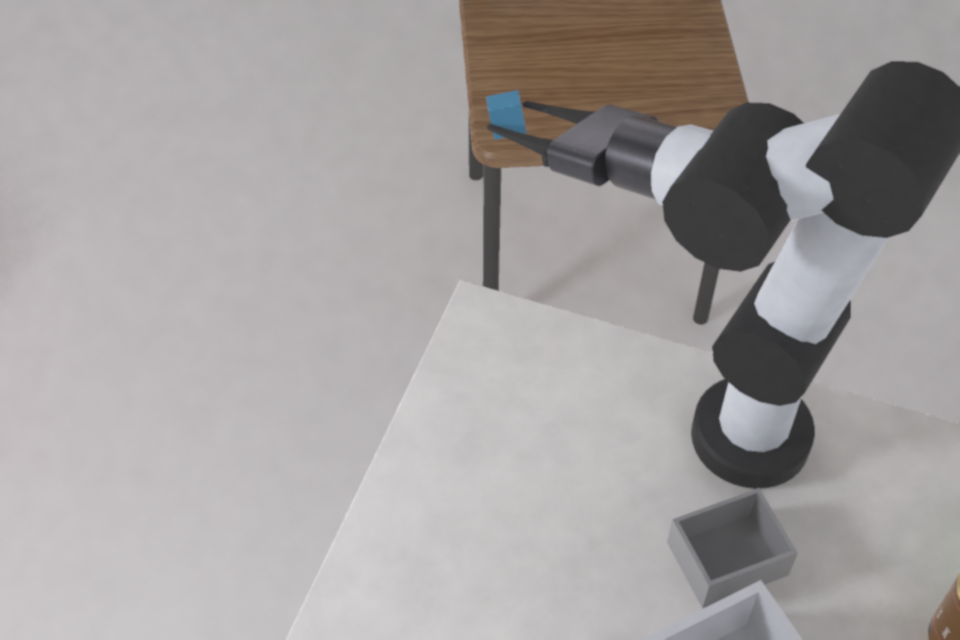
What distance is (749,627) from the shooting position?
52.77 inches

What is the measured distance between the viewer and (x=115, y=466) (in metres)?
2.247

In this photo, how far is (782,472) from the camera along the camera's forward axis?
4.657ft

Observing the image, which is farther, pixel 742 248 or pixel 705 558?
pixel 705 558

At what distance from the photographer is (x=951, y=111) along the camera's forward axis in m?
1.066

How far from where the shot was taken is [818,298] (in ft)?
3.970

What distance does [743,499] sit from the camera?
1383 millimetres

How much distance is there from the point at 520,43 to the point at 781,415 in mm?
1015

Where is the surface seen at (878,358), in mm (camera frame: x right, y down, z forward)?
(703, 68, 2385)

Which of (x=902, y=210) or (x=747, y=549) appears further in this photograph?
(x=747, y=549)

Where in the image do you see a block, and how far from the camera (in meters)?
(506, 112), 1.315 meters

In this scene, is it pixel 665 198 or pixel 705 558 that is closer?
pixel 665 198

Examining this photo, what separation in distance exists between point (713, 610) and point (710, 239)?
1.222 feet

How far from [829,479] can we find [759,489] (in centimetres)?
10.9

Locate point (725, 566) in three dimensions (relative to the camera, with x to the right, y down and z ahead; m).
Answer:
(0.251, 0.252, 1.384)

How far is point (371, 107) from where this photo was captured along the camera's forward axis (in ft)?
9.076

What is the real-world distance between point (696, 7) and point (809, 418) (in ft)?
3.333

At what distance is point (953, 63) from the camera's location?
285.1 cm
